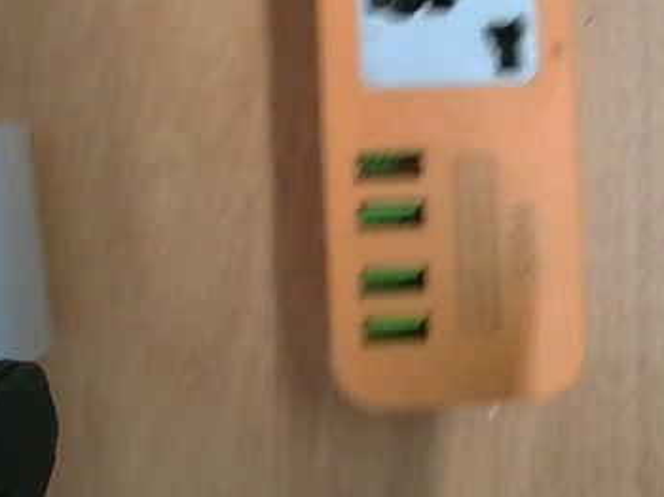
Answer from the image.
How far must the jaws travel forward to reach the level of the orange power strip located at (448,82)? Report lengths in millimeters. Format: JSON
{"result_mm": 61}

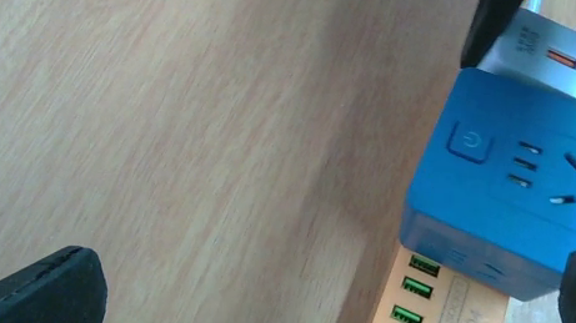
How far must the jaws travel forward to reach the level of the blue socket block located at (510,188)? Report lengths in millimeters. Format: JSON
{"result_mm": 59}

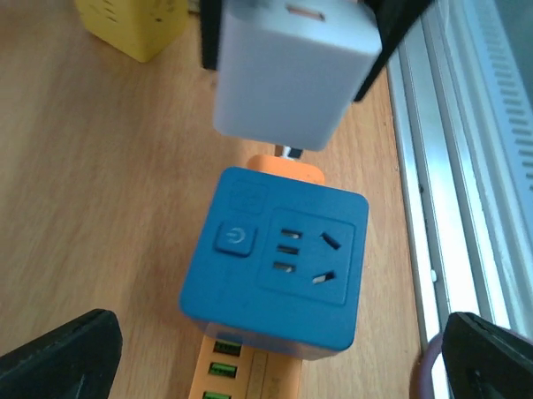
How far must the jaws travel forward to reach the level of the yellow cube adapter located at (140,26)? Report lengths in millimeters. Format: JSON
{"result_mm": 196}

